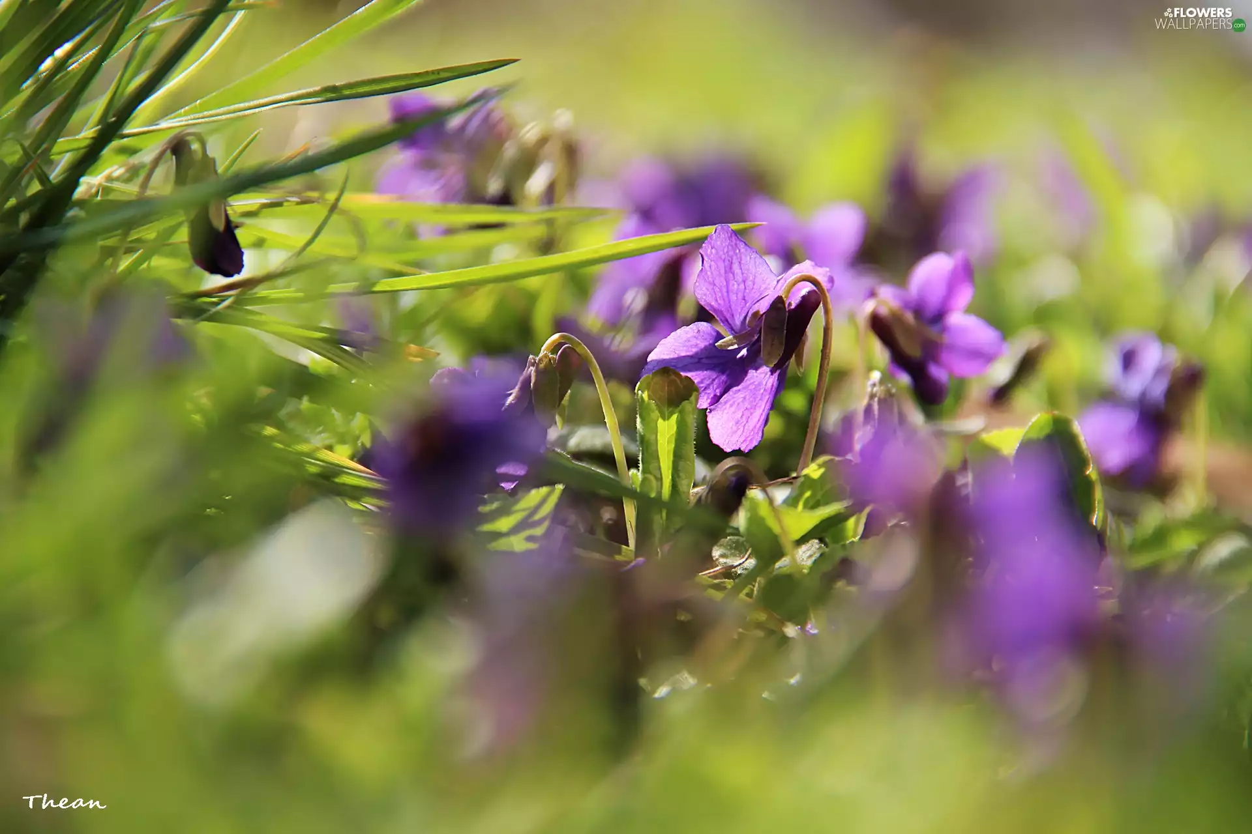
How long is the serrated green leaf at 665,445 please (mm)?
It's 17 millimetres long.
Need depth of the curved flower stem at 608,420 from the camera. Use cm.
It's about 16.3 centimetres away.
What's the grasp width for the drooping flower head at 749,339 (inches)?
Best guess: 0.5 inches.
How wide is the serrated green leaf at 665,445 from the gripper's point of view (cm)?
I'd put it at 0.6 centimetres.
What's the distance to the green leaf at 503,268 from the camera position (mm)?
Depth: 167 millimetres.
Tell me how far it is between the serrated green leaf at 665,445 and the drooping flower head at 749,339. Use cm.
Looks like 1.5 centimetres.
